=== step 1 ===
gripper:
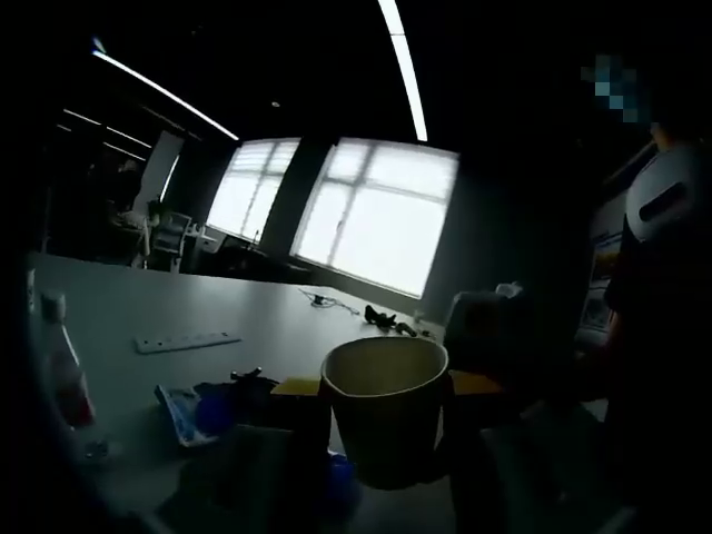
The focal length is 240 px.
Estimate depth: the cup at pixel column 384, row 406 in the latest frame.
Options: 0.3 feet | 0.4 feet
0.3 feet
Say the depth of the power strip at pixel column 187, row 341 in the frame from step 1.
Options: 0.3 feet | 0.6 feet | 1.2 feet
1.2 feet
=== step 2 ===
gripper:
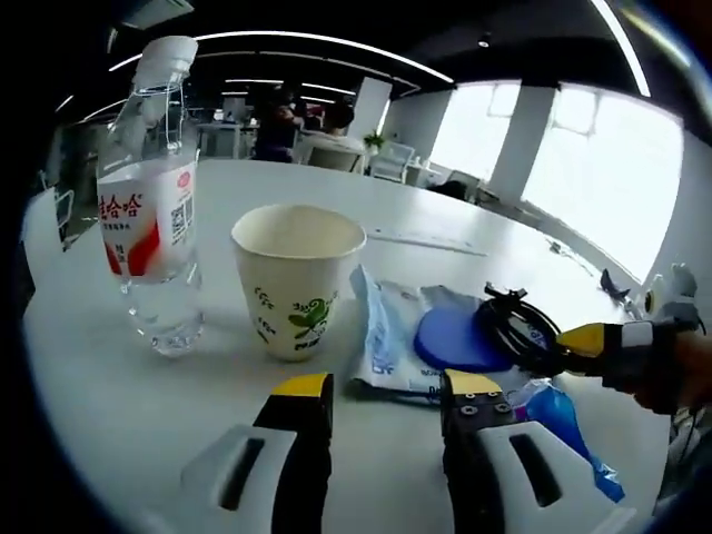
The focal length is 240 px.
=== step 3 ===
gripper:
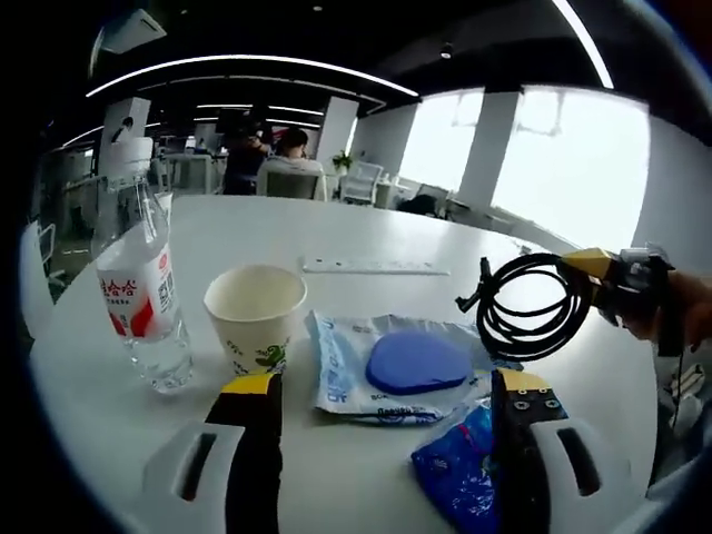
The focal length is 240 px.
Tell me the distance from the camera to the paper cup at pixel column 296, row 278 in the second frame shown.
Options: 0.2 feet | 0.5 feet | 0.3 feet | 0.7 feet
0.3 feet
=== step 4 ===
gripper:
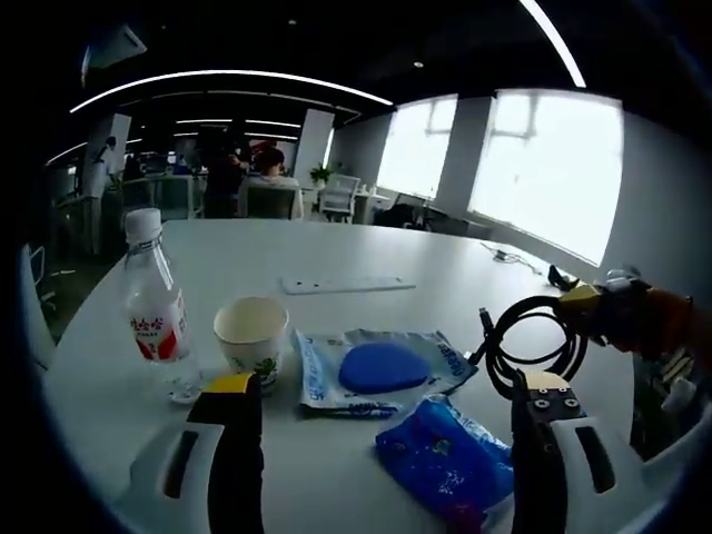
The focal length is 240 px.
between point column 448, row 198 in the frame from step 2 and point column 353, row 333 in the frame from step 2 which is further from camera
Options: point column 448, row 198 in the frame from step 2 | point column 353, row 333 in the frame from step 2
point column 448, row 198 in the frame from step 2
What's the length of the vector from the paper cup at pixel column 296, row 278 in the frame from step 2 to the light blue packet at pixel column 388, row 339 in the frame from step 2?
0.3 feet.
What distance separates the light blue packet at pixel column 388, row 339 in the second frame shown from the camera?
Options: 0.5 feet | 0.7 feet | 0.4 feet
0.5 feet
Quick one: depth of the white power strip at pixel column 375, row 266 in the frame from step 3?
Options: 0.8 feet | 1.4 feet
1.4 feet
